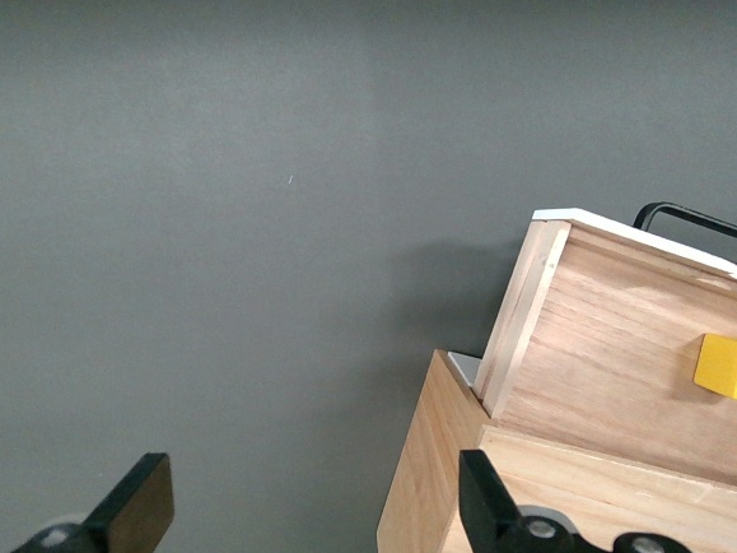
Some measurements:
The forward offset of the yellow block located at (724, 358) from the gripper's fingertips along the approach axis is 0.28m.
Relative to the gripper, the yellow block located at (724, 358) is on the right.
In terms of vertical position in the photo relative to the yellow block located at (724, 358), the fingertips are further down.
